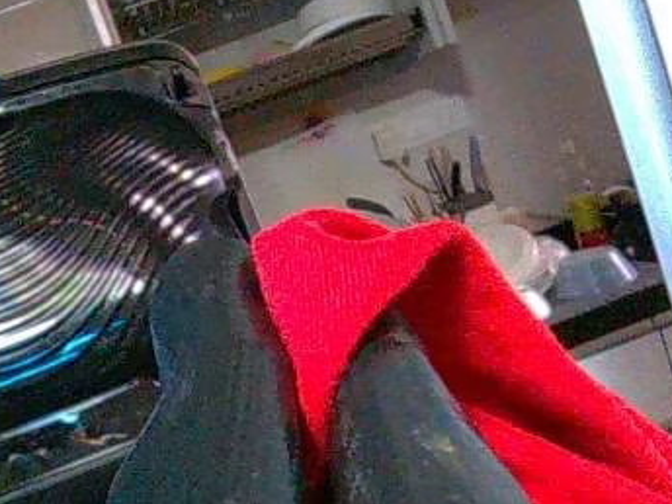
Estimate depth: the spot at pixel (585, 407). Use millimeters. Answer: Roughly 104 millimeters from the viewpoint.
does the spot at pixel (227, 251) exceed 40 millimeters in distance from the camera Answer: yes
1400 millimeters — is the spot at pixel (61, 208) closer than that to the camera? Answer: yes
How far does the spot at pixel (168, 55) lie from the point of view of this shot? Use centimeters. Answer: Somewhere near 79.7 centimeters.
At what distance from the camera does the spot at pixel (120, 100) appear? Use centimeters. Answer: The depth is 76.2 centimeters.
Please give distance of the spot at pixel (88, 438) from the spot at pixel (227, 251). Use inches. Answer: My estimate is 27.4 inches.
